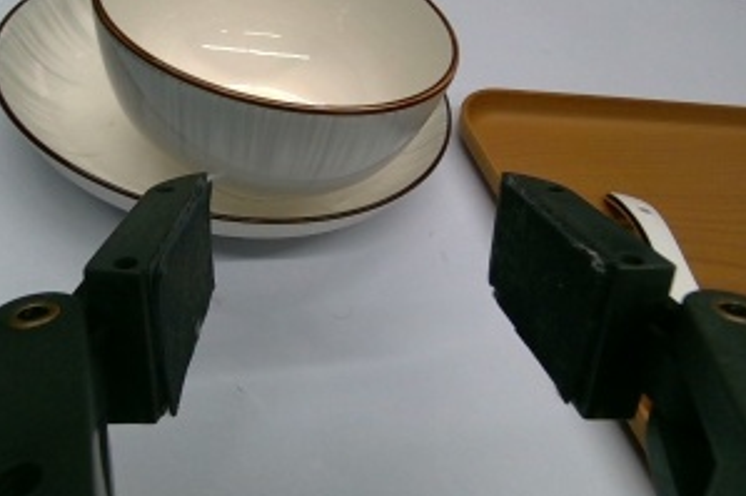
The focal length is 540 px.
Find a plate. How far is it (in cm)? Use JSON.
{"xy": [53, 88], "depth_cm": 21.0}
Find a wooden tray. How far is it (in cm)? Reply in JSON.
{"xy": [739, 170], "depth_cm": 29.9}
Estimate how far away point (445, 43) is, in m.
0.18
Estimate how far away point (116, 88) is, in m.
0.16
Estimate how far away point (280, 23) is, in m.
0.21
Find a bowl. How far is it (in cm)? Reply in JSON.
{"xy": [240, 98], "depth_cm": 13.6}
